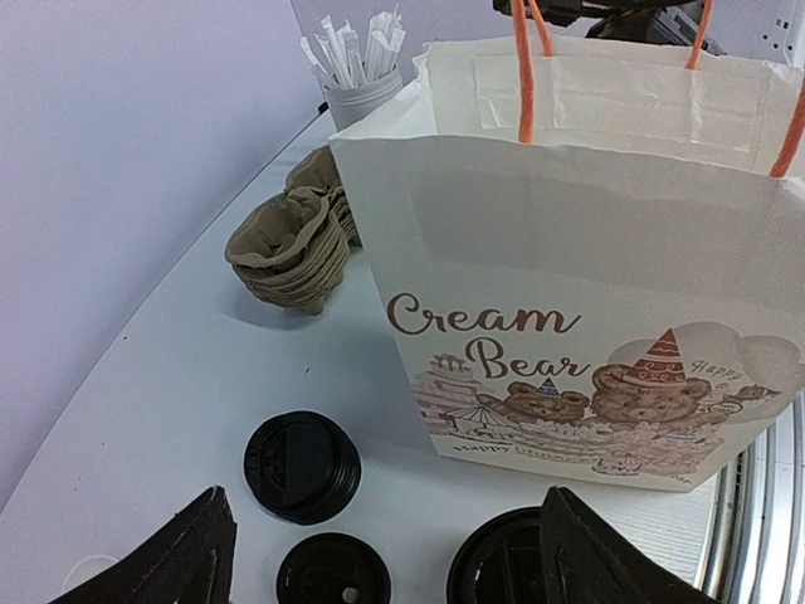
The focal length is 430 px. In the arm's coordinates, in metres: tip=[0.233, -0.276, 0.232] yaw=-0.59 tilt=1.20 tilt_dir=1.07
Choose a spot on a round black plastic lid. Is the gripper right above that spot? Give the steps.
Round black plastic lid: pixel (496, 569)
Where the gripper would land: (450, 570)
Error right in the picture: about 0.022 m
Error up in the picture: about -0.003 m
Picture right, in the arm's axes = (cos(yaw), sin(yaw)) = (cos(-0.59), sin(-0.59)) = (0.831, -0.556)
Picture up, in the arm's axes = (-sin(yaw), cos(yaw)) = (0.556, 0.831)
Move = error right * picture right + error up * picture up = 0.022 * (0.831, -0.556) + (-0.003) * (0.556, 0.831) = (0.017, -0.015) m
Target = tip + move = (0.233, -0.276) + (0.017, -0.015) = (0.250, -0.291) m
Length of the move = sqrt(0.017^2 + (-0.015)^2) = 0.023 m
Lined up (within 0.02 m)? 0.023 >= 0.02, so no
